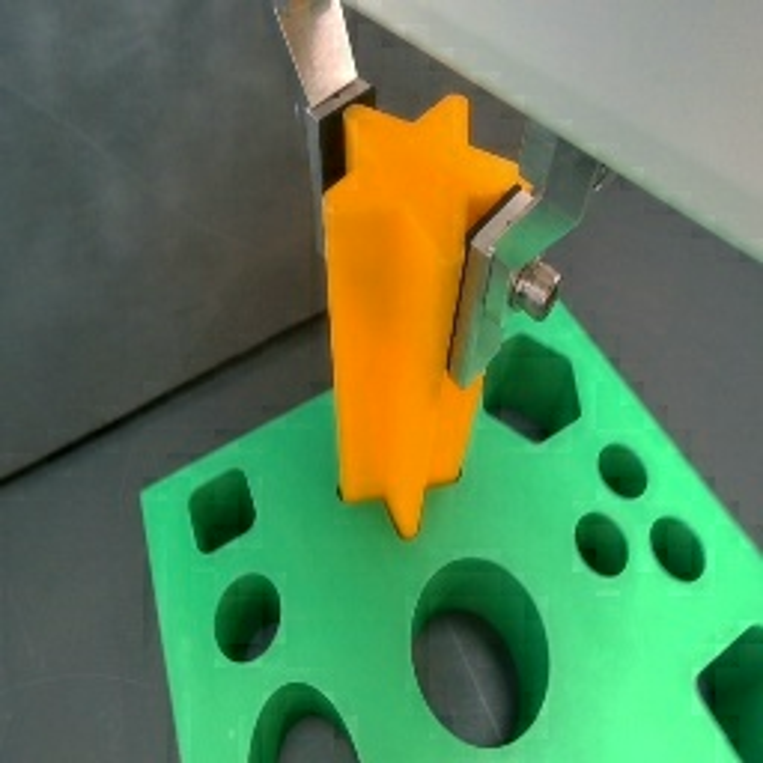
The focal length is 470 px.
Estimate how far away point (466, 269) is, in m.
0.115
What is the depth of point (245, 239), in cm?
30.0
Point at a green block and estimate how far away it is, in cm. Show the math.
Pixel: (618, 585)
Edge pixels: (147, 534), (743, 534)
Span in the image = 743 - 147 = 596 px
Real span: about 25.5 cm
Depth = focal length * real span / span in the image = 470 * 25.5 / 596 = 20.1 cm
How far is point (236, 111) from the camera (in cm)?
29.0
